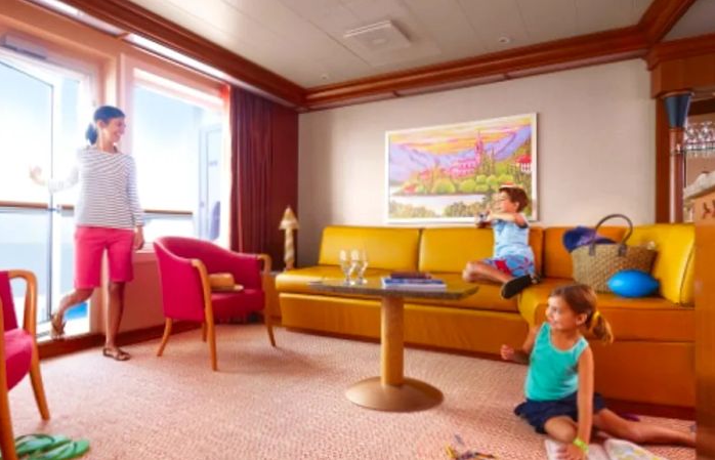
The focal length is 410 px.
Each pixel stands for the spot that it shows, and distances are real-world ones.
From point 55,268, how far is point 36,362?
1556mm

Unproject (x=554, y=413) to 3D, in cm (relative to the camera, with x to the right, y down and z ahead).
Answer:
(79, 73, 164)

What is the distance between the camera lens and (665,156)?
307 cm

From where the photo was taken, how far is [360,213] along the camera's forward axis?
4426 millimetres

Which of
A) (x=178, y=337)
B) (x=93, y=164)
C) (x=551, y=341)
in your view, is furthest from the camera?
(x=178, y=337)

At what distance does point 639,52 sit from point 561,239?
1.55 metres

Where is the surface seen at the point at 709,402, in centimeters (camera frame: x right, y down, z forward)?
(81, 39, 94)

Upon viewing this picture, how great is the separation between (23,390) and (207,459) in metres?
1.36

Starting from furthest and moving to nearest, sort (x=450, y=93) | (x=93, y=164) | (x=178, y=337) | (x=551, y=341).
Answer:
(x=450, y=93)
(x=178, y=337)
(x=93, y=164)
(x=551, y=341)

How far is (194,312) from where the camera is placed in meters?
2.57

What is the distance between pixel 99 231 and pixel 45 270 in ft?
2.48

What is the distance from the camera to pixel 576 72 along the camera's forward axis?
136 inches

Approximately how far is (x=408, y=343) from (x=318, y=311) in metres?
0.78

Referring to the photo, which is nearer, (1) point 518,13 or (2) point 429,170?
(1) point 518,13

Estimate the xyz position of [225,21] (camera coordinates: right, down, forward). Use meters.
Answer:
(-0.96, -1.52, 3.00)

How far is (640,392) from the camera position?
1.95 meters

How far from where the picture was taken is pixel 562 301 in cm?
164

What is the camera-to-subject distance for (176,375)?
94.8 inches

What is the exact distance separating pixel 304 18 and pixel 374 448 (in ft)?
9.14

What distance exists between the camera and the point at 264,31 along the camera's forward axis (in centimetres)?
317

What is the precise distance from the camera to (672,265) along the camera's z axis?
2125 mm

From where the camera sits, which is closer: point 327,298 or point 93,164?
point 93,164
